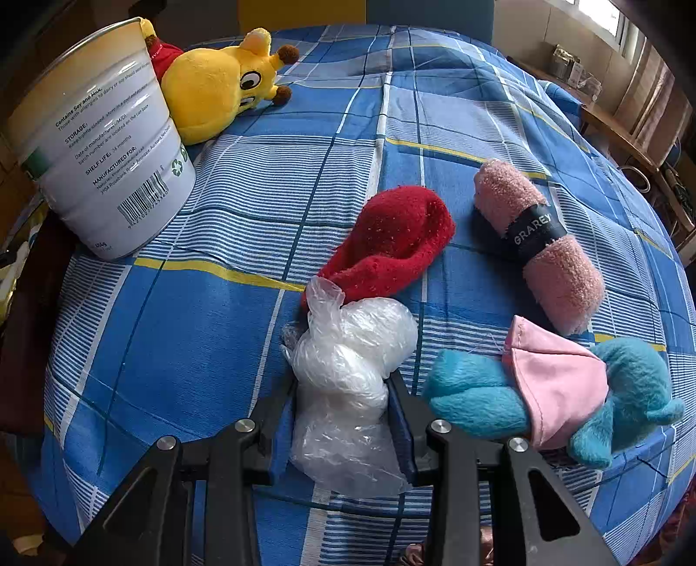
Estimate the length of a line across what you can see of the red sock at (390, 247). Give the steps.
Real size ≈ 4.4 cm
Edges: (357, 219), (422, 274)
Size in pixels = √((422 − 357)² + (274 − 219)²) = 85 px
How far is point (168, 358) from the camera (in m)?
0.124
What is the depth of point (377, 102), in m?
0.235
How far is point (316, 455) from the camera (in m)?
0.083
